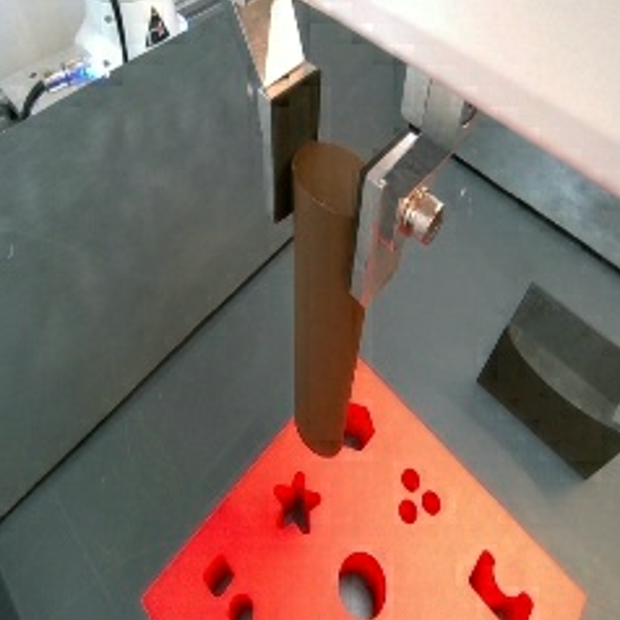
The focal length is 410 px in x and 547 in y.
By what amount is point column 509, row 155 deeper than point column 488, row 37? Answer in a sentence.
Answer:
How much farther point column 509, row 155 is than point column 488, row 37 from the camera: 498 millimetres.
I want to know how far point column 178, row 311 is from the camera. Answer in a sentence.
Answer:
The estimated depth of point column 178, row 311 from the camera is 427 millimetres.
From where this photo was taken, how far away is point column 121, row 371? Answer in a sentence.
Answer:
The depth of point column 121, row 371 is 395 millimetres.
Find the distance between point column 178, row 311 and point column 29, row 334. Answer in a sentence.
Answer:
Point column 178, row 311 and point column 29, row 334 are 133 millimetres apart.
In the actual world, point column 121, row 371 is how far from point column 509, row 155? Answer in a sentence.
Answer:
The straight-line distance between point column 121, row 371 and point column 509, row 155 is 531 millimetres.
